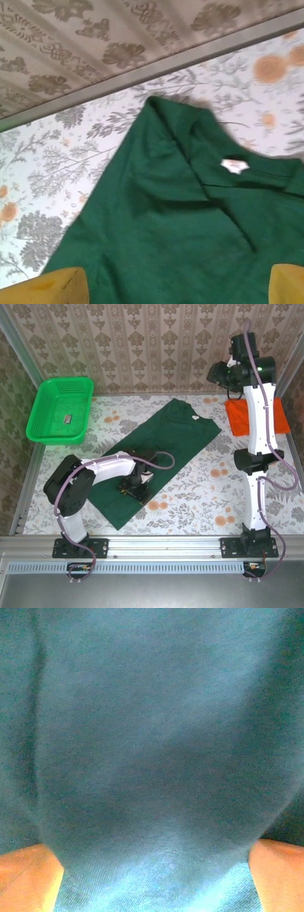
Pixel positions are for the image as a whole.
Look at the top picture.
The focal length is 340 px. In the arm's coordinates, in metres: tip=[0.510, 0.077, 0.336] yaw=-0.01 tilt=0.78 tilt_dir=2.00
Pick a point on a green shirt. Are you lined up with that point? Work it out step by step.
Green shirt: at (189, 230)
Where the gripper would land if it went straight down: (287, 246)
Offset right in the image ≈ -0.115 m
Offset up in the image ≈ 0.021 m
Image right, in the arm's axes = (cos(yaw), sin(yaw)) = (cos(-0.01), sin(-0.01)) = (1.000, -0.010)
Image up, in the arm's axes = (-sin(yaw), cos(yaw)) = (0.010, 1.000)
Move = offset right * image right + offset up * image up = -0.115 * (1.000, -0.010) + 0.021 * (0.010, 1.000) = (-0.115, 0.022) m
New position = tip + move = (0.510, 0.077) + (-0.115, 0.022) = (0.395, 0.099) m
Length of the move = sqrt((-0.115)^2 + 0.022^2) = 0.117 m
Lined up (within 0.02 m)? 0.117 >= 0.02, so no
